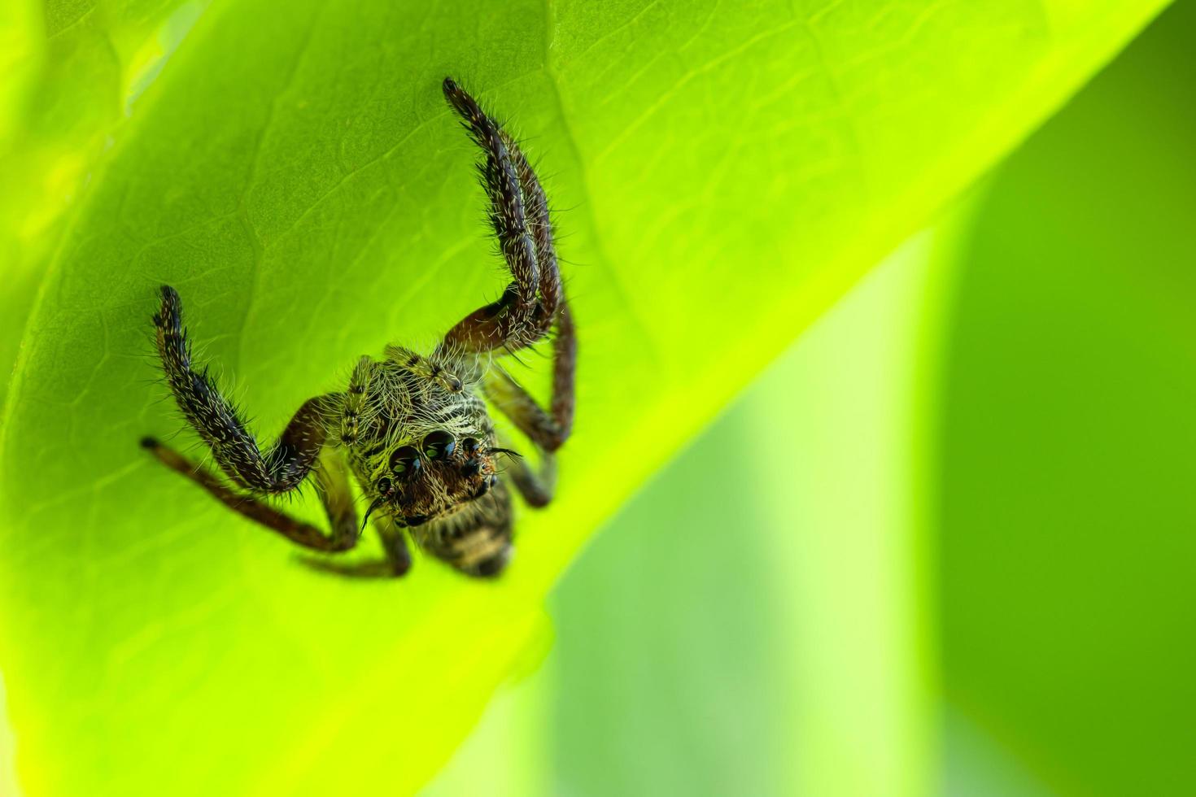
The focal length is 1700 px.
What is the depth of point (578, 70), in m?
0.034
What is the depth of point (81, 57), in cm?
3.0
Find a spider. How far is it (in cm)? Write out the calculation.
Position in the image: (407, 407)
Edges: (267, 526), (557, 282)
Size in the image = sqrt((557 - 267)^2 + (526 - 282)^2) = 379 px
Physical size ≈ 1.0 cm
Depth = focal length * physical size / size in the image = 1700 * 1.0 / 379 = 4.5 cm
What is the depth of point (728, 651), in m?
0.053
